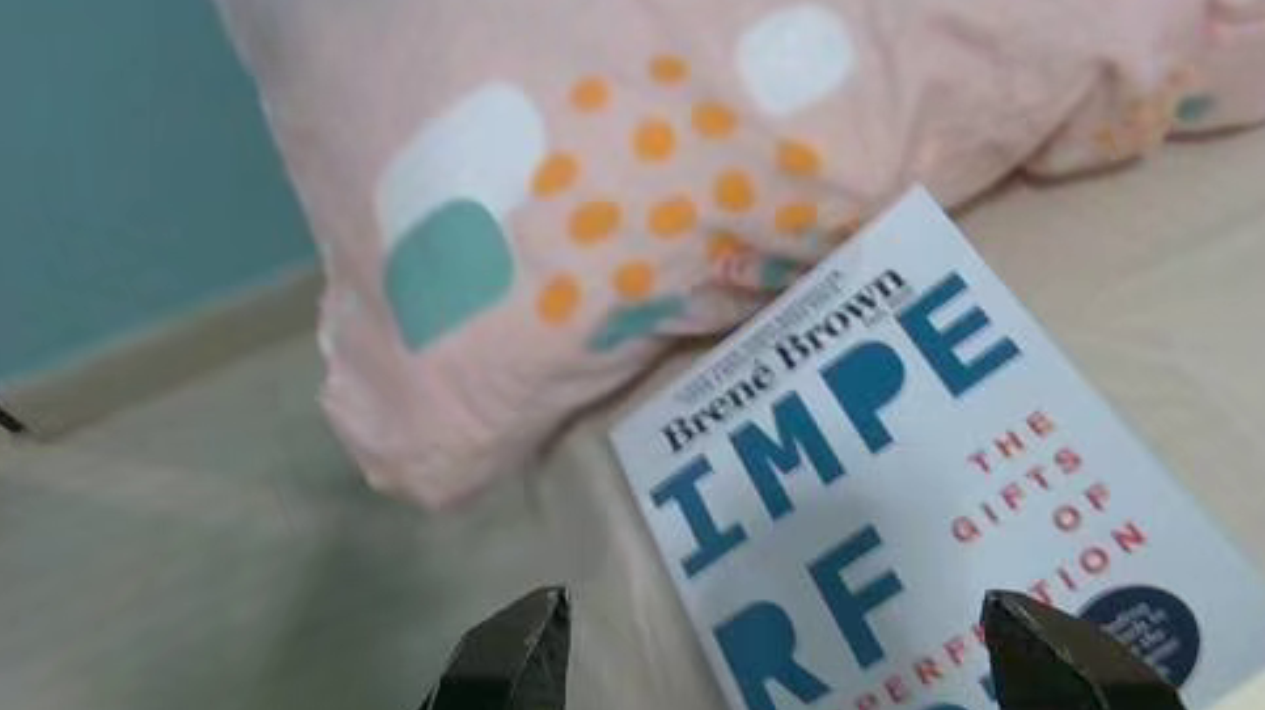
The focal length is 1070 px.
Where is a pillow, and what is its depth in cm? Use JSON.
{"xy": [582, 103], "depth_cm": 35.1}
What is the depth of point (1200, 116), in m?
0.422
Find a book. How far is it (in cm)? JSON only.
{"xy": [886, 454], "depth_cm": 34.1}
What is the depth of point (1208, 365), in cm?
38.0
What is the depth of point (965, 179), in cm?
39.2
